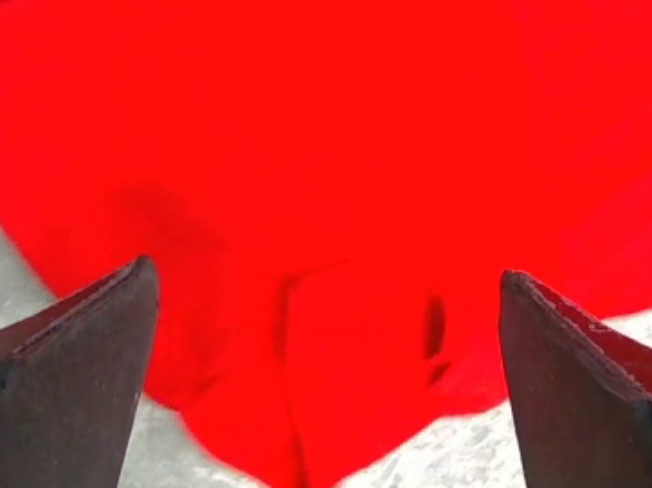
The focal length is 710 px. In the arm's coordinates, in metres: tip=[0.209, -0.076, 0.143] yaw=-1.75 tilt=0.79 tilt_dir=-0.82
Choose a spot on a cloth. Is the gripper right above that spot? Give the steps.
Cloth: at (314, 15)
Where the gripper would land: (156, 164)
Gap right in the image ≈ 0.064 m
Gap up in the image ≈ 0.052 m
Image right, in the arm's axes = (cos(yaw), sin(yaw)) = (cos(-1.75), sin(-1.75)) = (-0.178, -0.984)
Image up, in the arm's axes = (-sin(yaw), cos(yaw)) = (0.984, -0.178)
Move = gap right · image right + gap up · image up = 0.064 · (-0.178, -0.984) + 0.052 · (0.984, -0.178) = (0.040, -0.072) m
Target = tip + move = (0.209, -0.076) + (0.040, -0.072) = (0.249, -0.148) m
Length of the move = √(0.040² + (-0.072)²) = 0.082 m
Lined up (within 0.02 m)? 0.082 ≥ 0.02, so no
